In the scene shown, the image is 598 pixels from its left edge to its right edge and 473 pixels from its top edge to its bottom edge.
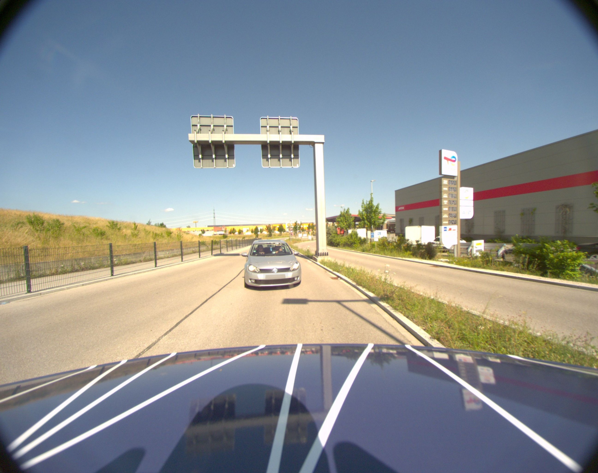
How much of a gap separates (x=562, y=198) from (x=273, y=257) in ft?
84.5

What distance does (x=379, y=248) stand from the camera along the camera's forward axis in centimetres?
2002

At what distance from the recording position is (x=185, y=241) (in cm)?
3480

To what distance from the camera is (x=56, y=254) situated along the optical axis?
1378 cm

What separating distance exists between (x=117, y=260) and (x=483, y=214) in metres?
35.3

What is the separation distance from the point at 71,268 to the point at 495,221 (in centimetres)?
3589

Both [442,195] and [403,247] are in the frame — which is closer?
[442,195]

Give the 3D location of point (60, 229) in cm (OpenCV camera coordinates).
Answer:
(-2115, -79, 1852)

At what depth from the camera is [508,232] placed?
21.9 meters

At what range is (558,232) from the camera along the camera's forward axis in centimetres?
1820

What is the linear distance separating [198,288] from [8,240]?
1535 centimetres

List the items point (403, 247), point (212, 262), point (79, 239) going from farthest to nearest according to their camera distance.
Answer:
point (79, 239)
point (403, 247)
point (212, 262)

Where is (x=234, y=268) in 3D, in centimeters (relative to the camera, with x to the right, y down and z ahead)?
(-356, 163, 1144)

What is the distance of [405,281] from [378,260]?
6161 millimetres

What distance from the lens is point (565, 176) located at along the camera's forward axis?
57.8 feet

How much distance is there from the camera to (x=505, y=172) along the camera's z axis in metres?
22.0

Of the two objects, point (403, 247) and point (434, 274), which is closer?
point (434, 274)

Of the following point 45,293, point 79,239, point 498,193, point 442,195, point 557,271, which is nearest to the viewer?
point 45,293

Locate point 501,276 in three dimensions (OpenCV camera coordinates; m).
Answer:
(7.39, 1.39, 7.71)

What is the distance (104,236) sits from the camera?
20.9 m

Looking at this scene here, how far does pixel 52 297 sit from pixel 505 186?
33720mm

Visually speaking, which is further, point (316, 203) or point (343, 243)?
point (343, 243)

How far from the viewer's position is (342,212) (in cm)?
2859
